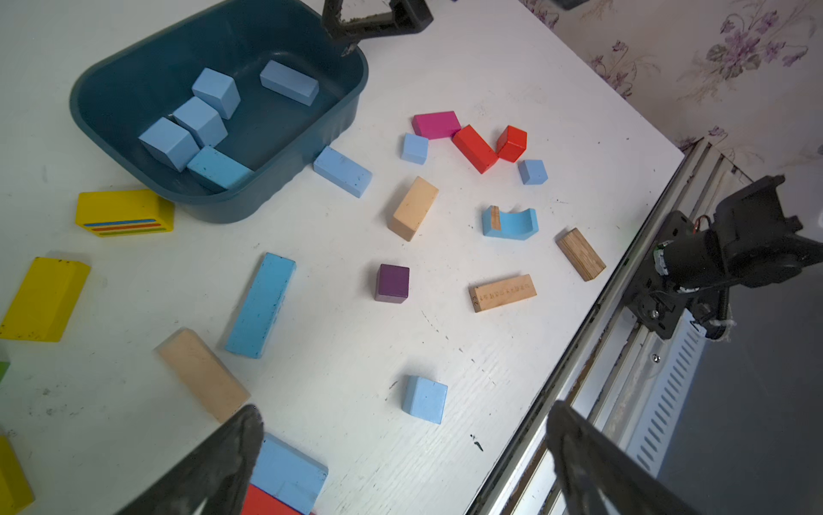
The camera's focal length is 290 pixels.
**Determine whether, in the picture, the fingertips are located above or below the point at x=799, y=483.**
above

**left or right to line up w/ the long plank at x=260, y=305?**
left

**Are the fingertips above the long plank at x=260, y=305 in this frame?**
no

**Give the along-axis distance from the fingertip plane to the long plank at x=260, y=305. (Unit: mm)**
151

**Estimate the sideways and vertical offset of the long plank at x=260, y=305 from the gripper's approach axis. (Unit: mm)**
131 to the left, 69 down

